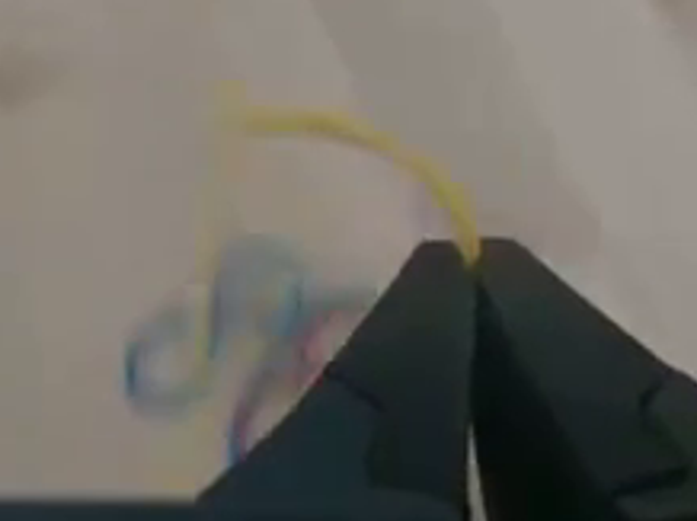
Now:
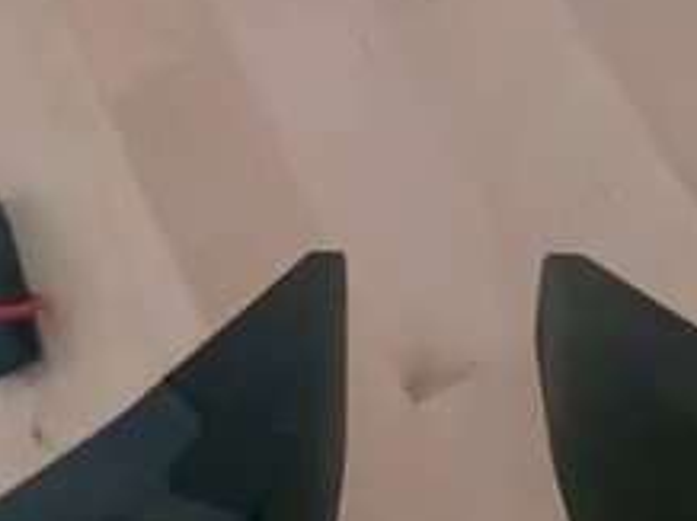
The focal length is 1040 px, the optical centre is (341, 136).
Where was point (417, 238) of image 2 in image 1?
out of view
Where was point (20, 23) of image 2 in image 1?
out of view
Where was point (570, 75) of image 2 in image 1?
out of view
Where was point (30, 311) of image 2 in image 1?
out of view
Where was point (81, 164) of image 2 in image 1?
out of view
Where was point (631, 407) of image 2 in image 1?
on the gripper
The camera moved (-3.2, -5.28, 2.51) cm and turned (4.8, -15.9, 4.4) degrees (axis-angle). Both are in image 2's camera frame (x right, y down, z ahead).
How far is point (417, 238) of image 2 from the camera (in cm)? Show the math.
Match in image 1: out of view, so can't triangulate
Estimated depth ≈ 30.1 cm
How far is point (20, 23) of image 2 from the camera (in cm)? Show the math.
Match in image 1: out of view, so can't triangulate
Estimated depth ≈ 35.5 cm
